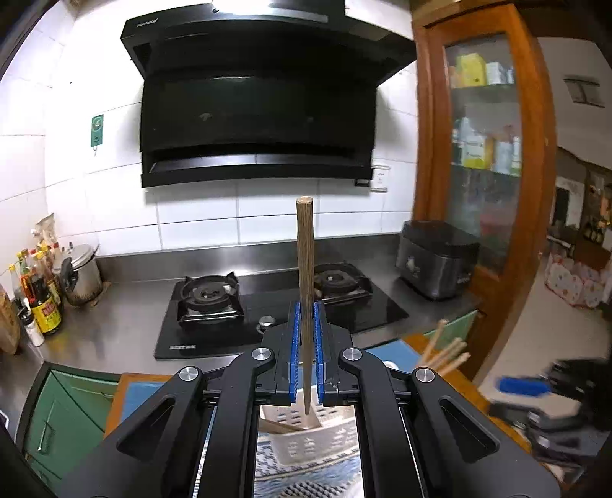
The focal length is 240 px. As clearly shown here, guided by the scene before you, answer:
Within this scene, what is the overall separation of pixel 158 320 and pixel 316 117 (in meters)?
0.854

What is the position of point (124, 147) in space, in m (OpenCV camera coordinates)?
(-0.701, -0.382, 0.635)

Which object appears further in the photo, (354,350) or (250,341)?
(250,341)

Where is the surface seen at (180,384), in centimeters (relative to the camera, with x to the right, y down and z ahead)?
(-4.1, 4.4, 5.8)

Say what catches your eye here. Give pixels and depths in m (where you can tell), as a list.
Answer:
- wooden cabinet (486, 153): 0.710 m
- white slotted utensil basket (306, 448): 0.228 m
- brown chopstick (305, 248): 0.101 m
- pot (80, 275)

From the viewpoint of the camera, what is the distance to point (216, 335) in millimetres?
571

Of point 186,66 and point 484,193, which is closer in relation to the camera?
point 186,66

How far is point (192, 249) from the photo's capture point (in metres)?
0.841

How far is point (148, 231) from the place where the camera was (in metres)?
0.779

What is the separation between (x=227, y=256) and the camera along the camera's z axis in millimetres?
889

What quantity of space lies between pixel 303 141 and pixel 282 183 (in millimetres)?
189

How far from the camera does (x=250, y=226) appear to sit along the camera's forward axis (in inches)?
35.76

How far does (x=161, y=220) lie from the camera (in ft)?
2.576

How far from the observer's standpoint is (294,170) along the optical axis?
0.819 m

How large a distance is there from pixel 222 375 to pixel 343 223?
38.98 inches

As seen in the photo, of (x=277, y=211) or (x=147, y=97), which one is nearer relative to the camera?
(x=147, y=97)

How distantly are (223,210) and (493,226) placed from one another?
1075mm

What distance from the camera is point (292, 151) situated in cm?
81.5
